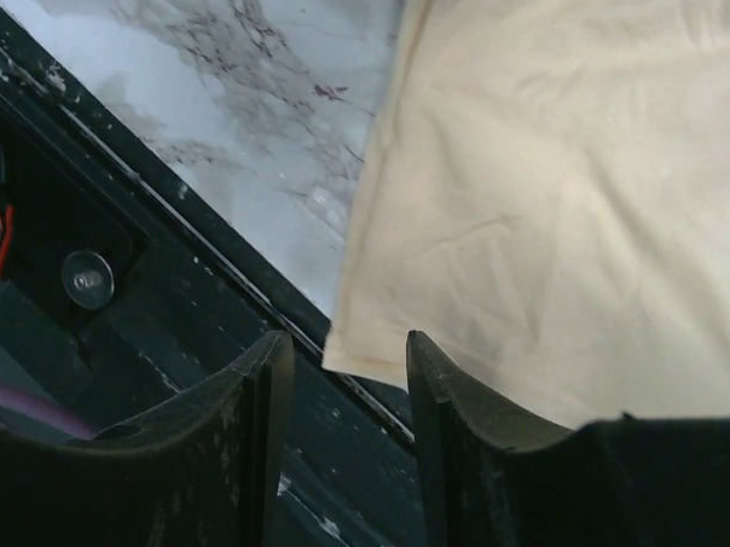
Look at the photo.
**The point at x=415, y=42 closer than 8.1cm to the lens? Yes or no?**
no

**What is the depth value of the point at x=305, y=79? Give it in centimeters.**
20.4cm

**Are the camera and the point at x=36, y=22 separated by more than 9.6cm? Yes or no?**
yes

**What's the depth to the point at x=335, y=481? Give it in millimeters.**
239mm

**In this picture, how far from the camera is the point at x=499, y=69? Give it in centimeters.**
18.7cm

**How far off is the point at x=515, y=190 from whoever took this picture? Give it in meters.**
0.194m

